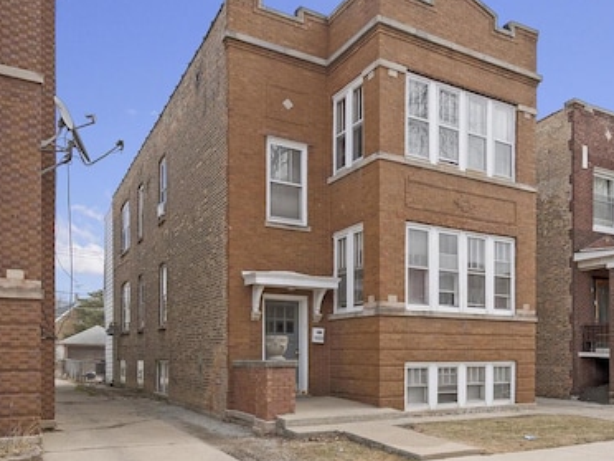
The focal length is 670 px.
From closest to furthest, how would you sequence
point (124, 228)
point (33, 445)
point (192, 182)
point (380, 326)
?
point (33, 445) < point (380, 326) < point (192, 182) < point (124, 228)

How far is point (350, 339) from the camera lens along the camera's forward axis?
46.1ft

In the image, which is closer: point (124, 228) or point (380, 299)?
point (380, 299)

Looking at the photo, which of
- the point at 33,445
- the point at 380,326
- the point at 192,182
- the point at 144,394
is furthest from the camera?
the point at 144,394

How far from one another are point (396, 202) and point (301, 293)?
3.10 meters

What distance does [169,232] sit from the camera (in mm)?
19308

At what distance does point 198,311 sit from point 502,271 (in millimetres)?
7127

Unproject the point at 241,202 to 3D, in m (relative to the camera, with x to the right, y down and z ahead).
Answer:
(-1.34, -0.59, 14.37)

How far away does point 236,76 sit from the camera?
574 inches

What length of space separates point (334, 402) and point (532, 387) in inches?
197

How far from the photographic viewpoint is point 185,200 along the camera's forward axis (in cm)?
1765

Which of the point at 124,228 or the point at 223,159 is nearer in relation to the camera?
the point at 223,159

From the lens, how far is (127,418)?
14.4 m

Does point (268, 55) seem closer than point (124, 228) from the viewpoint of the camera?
Yes

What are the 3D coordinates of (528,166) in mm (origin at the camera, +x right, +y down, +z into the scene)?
(5394, -1577, 15728)

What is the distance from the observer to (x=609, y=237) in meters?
19.5

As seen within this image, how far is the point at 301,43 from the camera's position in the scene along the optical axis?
15.4 m

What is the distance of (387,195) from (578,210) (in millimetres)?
8270

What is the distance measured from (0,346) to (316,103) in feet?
27.8

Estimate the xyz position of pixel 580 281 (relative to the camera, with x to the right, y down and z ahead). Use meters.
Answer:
(7.96, 1.48, 18.59)

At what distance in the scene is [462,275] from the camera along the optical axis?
1444cm

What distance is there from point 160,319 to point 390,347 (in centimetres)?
891

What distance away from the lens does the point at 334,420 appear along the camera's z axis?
1170cm
